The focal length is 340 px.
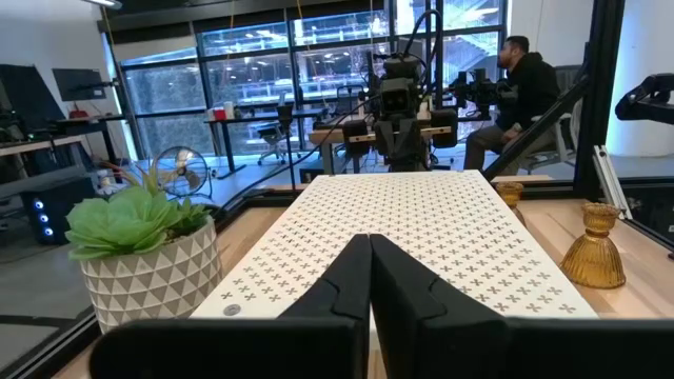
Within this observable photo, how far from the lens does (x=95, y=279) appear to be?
1.010 ft

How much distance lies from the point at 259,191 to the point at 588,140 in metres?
0.807

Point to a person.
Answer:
[523,78]

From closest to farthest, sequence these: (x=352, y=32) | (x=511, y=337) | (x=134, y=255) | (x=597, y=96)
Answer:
(x=511, y=337), (x=134, y=255), (x=597, y=96), (x=352, y=32)

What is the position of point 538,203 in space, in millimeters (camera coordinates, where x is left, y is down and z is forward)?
(-463, 24, 788)

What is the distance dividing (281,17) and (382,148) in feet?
13.876

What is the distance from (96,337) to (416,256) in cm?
39.1

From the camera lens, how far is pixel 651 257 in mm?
518

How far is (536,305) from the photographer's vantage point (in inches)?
7.46

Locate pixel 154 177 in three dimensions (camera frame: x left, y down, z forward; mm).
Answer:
(212, -18, 388)

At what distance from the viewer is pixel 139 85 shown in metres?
4.682

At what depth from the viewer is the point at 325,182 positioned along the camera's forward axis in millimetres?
462

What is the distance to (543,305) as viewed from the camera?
0.619 feet

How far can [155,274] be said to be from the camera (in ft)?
1.050

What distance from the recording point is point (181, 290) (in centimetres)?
33.7

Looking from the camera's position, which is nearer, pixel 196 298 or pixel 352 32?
pixel 196 298

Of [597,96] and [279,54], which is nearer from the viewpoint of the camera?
[597,96]

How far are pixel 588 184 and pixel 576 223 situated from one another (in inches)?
7.09
